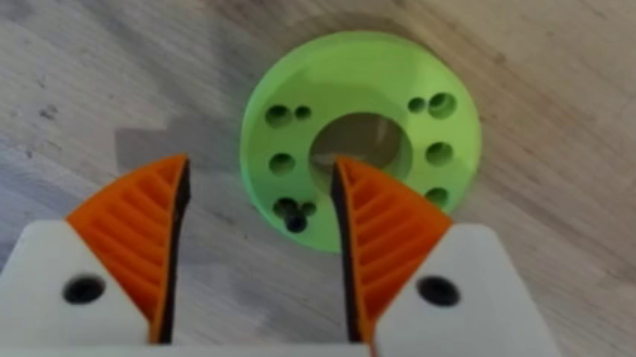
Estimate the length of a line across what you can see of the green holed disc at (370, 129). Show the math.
True span ≈ 8.6 cm
Edges: (241, 175), (470, 94)
Span in the image = sqrt((470 - 241)^2 + (175 - 94)^2) = 243 px
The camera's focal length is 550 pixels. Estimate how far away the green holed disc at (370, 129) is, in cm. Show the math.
Depth = focal length * true span / span in the image = 550 * 8.6 / 243 = 19.5 cm
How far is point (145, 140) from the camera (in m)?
0.222
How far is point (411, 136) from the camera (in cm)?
19.5
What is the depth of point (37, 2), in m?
0.200
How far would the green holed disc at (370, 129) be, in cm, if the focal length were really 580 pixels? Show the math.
Depth = focal length * true span / span in the image = 580 * 8.6 / 243 = 20.5 cm
